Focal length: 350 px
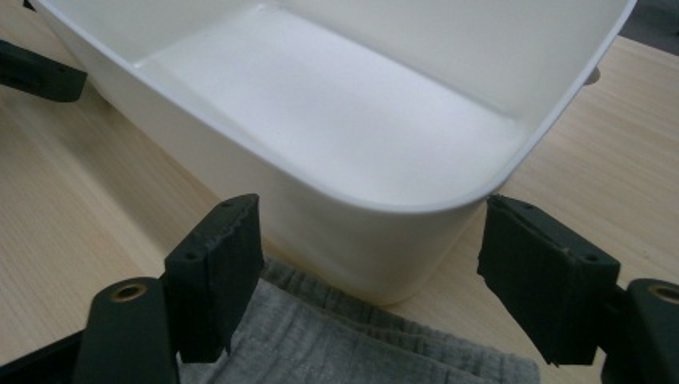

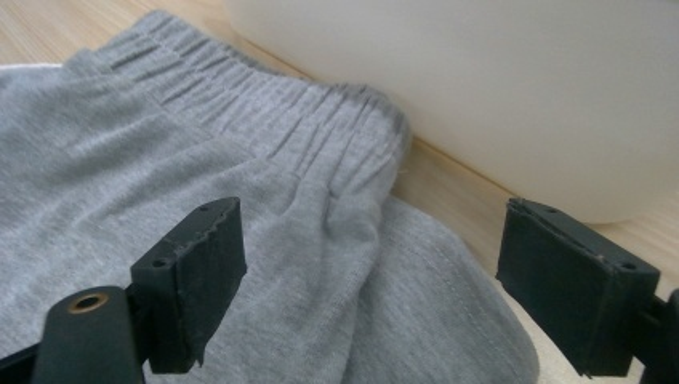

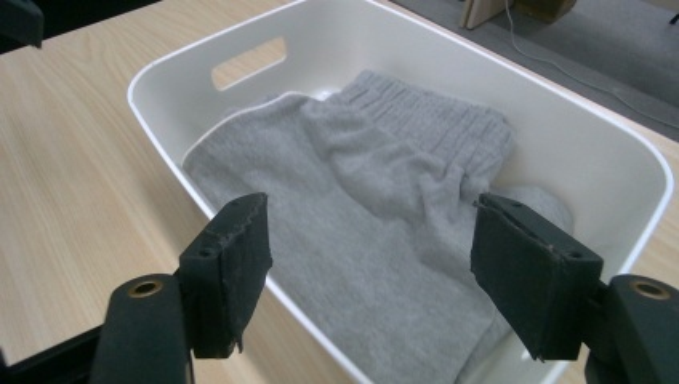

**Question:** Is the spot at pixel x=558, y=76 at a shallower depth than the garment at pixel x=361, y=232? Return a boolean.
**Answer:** false

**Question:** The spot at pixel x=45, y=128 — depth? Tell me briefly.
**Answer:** Looks like 33.1 cm.

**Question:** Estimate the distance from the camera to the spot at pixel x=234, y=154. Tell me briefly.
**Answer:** 24.5 cm or so.

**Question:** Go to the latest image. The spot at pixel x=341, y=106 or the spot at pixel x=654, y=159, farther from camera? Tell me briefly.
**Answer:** The spot at pixel x=341, y=106, by depth.

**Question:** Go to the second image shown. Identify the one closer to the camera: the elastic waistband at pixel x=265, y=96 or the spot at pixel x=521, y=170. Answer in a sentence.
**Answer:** The spot at pixel x=521, y=170 is closest.

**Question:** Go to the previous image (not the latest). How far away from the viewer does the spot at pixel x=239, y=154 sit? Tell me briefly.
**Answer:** 17.2 cm.

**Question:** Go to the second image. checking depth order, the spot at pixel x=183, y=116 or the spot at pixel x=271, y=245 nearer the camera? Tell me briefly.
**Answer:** The spot at pixel x=271, y=245.

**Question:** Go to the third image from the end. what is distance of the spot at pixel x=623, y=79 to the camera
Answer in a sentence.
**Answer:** The depth is 28.0 cm.

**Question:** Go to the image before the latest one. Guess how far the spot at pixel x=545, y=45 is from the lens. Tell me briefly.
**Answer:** 9.9 cm, roughly.

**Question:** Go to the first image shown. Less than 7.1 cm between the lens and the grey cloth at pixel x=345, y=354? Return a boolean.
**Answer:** false

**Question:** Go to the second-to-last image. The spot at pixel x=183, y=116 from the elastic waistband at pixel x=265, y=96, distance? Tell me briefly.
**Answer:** 4.6 cm

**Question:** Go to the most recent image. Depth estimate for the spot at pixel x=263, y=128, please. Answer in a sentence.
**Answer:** I'd say 25.2 cm.

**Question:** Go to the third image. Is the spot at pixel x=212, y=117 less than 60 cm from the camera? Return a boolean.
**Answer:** true

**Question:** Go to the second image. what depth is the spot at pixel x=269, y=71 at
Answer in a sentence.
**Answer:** The depth is 21.2 cm.

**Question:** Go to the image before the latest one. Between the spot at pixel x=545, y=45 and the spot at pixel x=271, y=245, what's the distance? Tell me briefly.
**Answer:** Estimated: 11.0 cm.

